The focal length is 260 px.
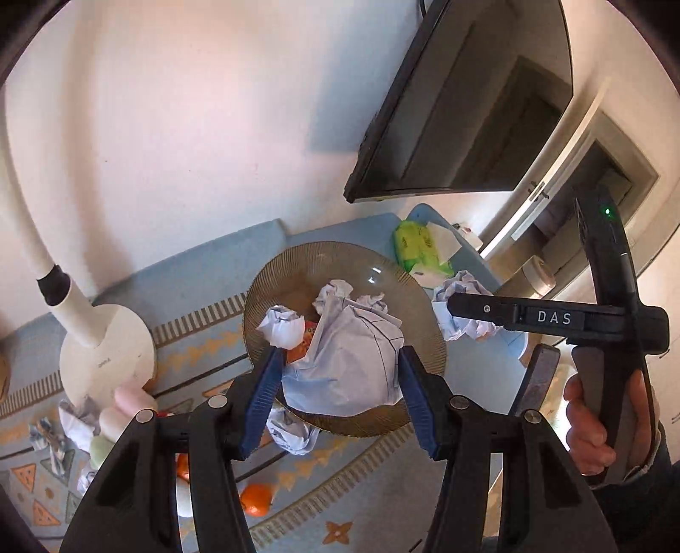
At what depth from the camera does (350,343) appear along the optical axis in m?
0.11

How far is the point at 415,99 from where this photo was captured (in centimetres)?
21.5

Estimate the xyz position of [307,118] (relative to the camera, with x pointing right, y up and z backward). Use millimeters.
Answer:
(-38, 209, -279)

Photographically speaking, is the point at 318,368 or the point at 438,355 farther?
the point at 438,355

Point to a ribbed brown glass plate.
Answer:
(298, 264)

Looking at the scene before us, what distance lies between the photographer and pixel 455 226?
3.471ft

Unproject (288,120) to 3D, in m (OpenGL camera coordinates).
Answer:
(-0.059, 0.198, -0.267)

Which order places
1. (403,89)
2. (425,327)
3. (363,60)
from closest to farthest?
(403,89), (363,60), (425,327)

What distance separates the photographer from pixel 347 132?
0.33 meters

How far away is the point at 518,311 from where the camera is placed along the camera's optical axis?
12.4cm

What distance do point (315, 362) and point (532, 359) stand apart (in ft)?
1.08

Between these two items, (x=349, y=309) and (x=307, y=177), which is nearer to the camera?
(x=349, y=309)

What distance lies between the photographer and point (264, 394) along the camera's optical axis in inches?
3.49

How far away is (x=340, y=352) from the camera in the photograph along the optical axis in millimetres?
104

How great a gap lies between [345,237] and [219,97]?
0.36 metres

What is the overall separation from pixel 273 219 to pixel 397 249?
261 millimetres

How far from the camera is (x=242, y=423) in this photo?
0.07 meters

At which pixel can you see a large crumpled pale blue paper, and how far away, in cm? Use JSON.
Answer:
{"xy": [353, 362], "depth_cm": 10.3}

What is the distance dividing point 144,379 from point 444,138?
0.49 m
